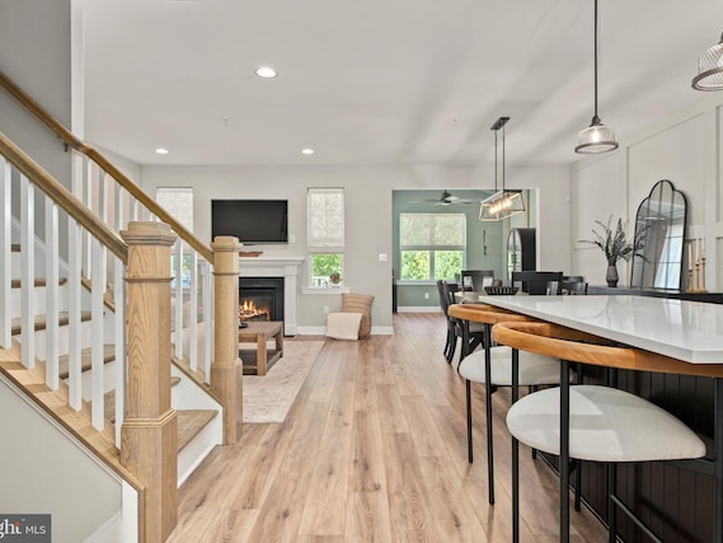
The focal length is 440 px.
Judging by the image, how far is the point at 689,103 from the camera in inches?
165

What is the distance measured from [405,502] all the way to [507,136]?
4.53 m

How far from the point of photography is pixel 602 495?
1.75 meters

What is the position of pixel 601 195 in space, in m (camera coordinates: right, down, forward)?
(3.31, -1.05, 5.93)

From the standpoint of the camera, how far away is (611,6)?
2.60 metres

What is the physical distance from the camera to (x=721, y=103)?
12.7ft

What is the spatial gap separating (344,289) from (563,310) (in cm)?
520

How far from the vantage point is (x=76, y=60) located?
2735mm

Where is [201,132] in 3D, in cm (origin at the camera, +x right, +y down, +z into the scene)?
(-189, -164, 518)

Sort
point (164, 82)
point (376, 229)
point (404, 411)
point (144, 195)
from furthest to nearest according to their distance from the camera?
1. point (376, 229)
2. point (164, 82)
3. point (404, 411)
4. point (144, 195)

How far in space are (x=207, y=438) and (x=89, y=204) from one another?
5.05 ft

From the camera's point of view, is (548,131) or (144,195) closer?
(144,195)

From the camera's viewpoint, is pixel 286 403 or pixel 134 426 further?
pixel 286 403

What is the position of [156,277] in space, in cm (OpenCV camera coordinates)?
(-75, 2, 160)

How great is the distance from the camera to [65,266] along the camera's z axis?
8.91 feet

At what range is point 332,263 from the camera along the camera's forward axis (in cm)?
687

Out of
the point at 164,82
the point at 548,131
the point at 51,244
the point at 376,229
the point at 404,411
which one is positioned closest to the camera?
the point at 51,244

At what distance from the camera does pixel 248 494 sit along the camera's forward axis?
6.60 ft

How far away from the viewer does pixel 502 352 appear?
81.8 inches

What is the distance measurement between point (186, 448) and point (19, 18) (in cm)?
265

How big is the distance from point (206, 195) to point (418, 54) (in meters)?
4.63

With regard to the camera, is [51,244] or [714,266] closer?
[51,244]

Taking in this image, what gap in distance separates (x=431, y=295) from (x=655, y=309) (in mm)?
8736
